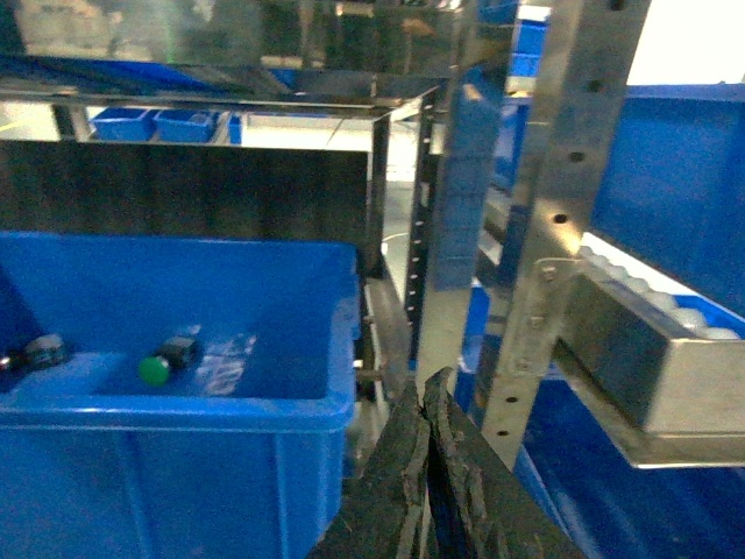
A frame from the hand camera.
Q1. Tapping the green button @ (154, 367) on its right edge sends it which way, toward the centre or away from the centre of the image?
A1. away from the centre

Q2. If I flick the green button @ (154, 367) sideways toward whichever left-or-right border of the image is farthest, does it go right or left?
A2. right

